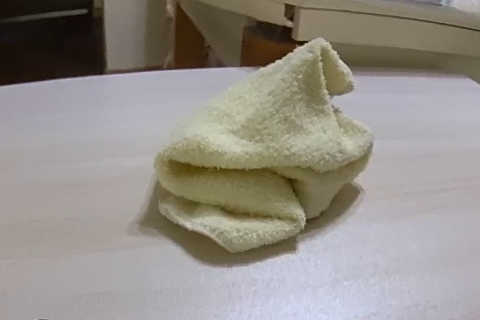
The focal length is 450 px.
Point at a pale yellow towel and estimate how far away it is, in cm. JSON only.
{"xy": [262, 161], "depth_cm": 24.1}
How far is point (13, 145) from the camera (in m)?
0.33
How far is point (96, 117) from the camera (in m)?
0.37
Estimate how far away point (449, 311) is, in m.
0.21
